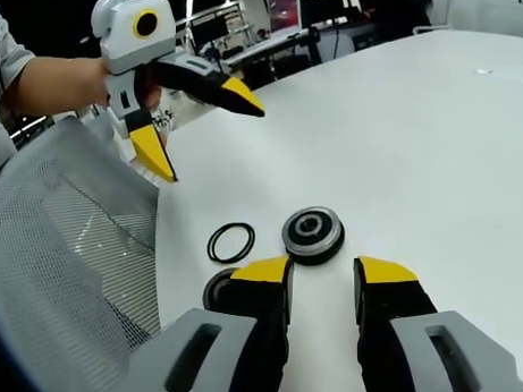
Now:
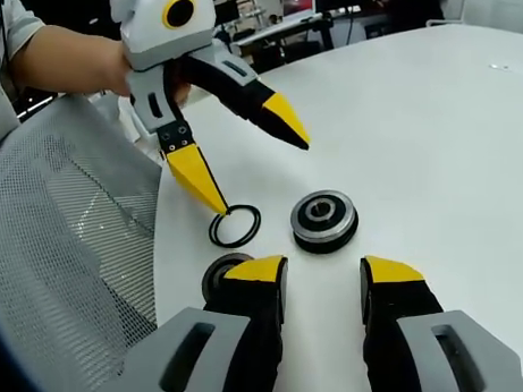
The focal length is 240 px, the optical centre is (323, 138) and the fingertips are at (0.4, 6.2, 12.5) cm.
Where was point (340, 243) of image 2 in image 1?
[329, 254]
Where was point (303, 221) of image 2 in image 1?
[293, 236]
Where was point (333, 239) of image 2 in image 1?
[322, 252]
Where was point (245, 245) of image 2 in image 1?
[241, 260]
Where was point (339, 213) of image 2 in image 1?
[326, 227]
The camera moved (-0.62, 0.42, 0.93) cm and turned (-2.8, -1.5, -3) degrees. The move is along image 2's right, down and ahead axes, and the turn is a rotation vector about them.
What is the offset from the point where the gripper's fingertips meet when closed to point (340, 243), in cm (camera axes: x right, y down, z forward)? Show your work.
Match in image 1: (329, 254)
Lens distortion: too large to triangulate
Depth ~ 13.6 cm
Right of the camera ~ 1.1 cm
Down from the camera ~ 6.4 cm
From the fingertips = (right, down, depth) - fingertips = (1.1, 6.4, 13.6) - (0.4, 6.2, 12.5) = (0.7, 0.2, 1.1) cm
Is that point where the fingertips would close? maybe
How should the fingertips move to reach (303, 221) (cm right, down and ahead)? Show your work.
Match in image 1: (293, 236)
Lens distortion: small
With the camera's turn undone = (293, 236) rotated by (2.8, 1.5, 3) degrees = (295, 221)
Parallax in x = 295 - 303 = -8 px, too small to triangulate
Depth ~ 14.4 cm
Right of the camera ~ -1.3 cm
Down from the camera ~ 5.3 cm
From the fingertips = (right, down, depth) - fingertips = (-1.3, 5.3, 14.4) - (0.4, 6.2, 12.5) = (-1.7, -0.9, 1.9) cm
Is that point where the fingertips would close? no
